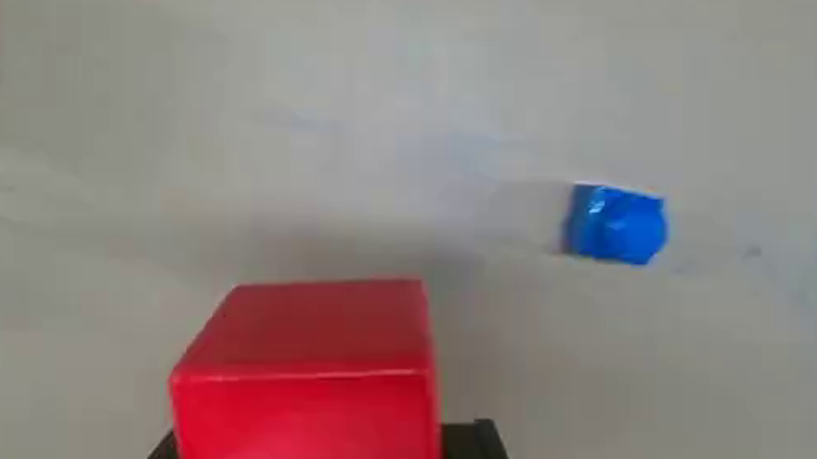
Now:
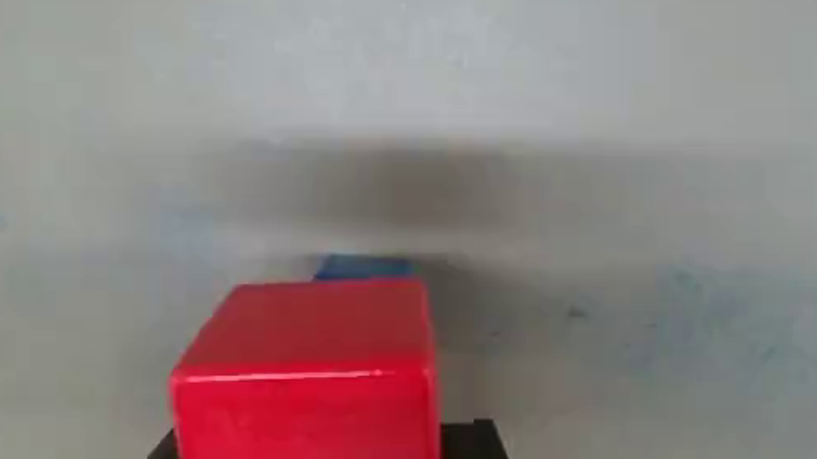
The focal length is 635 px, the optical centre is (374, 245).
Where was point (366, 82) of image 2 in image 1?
[624, 56]
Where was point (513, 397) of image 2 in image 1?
[697, 313]
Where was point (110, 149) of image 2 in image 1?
[418, 80]
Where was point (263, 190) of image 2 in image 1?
[532, 126]
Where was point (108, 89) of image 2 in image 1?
[427, 34]
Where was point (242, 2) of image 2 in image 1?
out of view
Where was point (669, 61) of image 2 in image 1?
out of view
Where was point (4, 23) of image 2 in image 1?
out of view
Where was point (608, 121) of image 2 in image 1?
[797, 108]
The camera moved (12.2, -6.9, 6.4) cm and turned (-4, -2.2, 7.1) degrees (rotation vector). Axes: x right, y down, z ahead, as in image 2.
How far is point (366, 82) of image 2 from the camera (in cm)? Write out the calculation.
Same point in image 1: (624, 56)
Lens distortion: small
Without the rotation = (624, 56) rotated by (4, 2.2, -7.1) degrees = (630, -29)
Parallax in x = 630 - 366 = 264 px
Pixels from centre = 630 - 374 = 256 px
Depth = (focal length * move right - pixels from centre * move ahead) / parallax = (635 * 12.2 - 256 * 6.4) / 264 = (7747 - 1638.4) / 264 = 6108.6 / 264 = 23.1 cm
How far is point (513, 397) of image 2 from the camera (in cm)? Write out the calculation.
Same point in image 1: (697, 313)
Lens distortion: small
Without the rotation = (697, 313) rotated by (4, 2.2, -7.1) degrees = (731, 227)
Parallax in x = 731 - 513 = 218 px
Pixels from centre = 731 - 374 = 357 px
Depth = (focal length * move right - pixels from centre * move ahead) / parallax = (635 * 12.2 - 357 * 6.4) / 218 = (7747 - 2284.8) / 218 = 5462.2 / 218 = 25.1 cm
